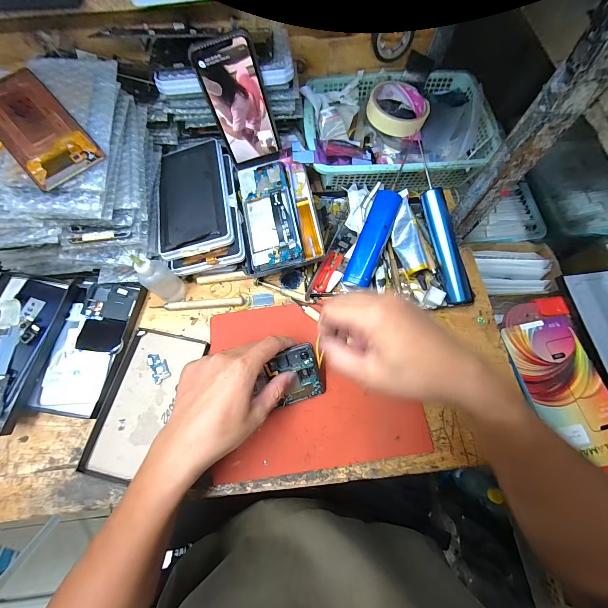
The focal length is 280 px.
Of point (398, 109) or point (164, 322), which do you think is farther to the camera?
point (398, 109)

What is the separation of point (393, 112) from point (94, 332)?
0.56 m

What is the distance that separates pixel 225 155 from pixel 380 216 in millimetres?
249

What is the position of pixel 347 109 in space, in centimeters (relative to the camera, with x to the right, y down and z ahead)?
(6.9, -30.7, 44.8)

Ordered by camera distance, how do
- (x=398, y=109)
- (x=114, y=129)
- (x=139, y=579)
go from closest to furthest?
(x=139, y=579) → (x=114, y=129) → (x=398, y=109)

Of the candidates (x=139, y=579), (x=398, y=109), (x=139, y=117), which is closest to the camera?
(x=139, y=579)

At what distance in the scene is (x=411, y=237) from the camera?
0.40 m

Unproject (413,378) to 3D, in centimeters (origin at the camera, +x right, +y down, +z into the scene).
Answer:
(8.0, 5.5, 20.9)

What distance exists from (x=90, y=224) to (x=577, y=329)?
25.75 inches

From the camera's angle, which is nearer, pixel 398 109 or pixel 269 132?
pixel 269 132

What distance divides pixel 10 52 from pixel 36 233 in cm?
29.5

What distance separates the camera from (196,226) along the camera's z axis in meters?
0.38

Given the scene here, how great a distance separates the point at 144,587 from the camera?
248 millimetres

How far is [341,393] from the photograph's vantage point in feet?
1.14

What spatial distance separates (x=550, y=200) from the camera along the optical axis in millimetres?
580

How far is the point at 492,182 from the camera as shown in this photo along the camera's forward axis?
1.068ft

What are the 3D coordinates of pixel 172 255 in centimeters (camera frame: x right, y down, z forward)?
(-17.3, -6.4, 37.4)

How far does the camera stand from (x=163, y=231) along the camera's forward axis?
38.7cm

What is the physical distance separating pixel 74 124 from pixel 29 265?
0.21 metres

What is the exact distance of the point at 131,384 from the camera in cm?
36.3

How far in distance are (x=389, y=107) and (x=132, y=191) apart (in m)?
0.41

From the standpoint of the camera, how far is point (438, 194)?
1.227 ft
